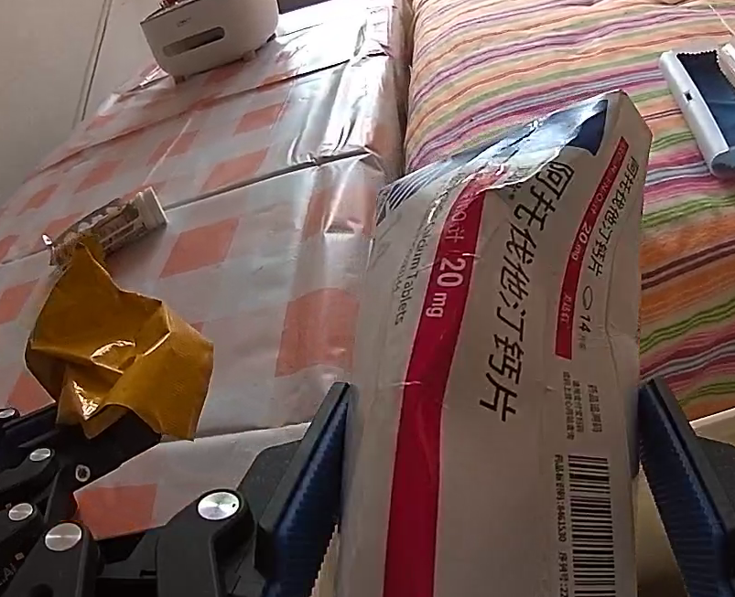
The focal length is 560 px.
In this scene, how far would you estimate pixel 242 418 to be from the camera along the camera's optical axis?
0.861ft

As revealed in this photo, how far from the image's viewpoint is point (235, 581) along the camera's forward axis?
71 mm

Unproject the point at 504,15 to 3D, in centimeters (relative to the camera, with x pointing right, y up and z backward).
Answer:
(15.2, 34.0, -59.9)

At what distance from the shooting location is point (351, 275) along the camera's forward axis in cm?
32.2

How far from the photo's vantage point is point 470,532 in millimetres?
84

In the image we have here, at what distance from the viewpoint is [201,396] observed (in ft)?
0.55

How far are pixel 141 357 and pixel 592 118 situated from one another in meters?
0.14

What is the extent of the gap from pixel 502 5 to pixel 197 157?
1.392 feet

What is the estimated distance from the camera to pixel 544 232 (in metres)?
0.11

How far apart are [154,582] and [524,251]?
3.47 inches

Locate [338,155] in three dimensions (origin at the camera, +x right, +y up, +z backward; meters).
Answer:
(-0.025, 0.111, -0.435)

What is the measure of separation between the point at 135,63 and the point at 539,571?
5.130 feet

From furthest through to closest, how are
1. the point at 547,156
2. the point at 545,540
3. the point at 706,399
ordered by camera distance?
the point at 706,399, the point at 547,156, the point at 545,540

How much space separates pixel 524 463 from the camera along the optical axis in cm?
9.2

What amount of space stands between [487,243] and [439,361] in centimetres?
2.5

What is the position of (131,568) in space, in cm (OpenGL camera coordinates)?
(-3.9, -4.2, -7.5)

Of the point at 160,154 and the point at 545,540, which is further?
the point at 160,154

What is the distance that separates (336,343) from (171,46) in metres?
0.68

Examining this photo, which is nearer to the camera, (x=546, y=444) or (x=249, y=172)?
(x=546, y=444)

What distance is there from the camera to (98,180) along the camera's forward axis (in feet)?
1.96

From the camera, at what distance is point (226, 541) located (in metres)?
0.08

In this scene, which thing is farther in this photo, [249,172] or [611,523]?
[249,172]

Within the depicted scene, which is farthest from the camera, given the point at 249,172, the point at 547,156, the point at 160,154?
the point at 160,154
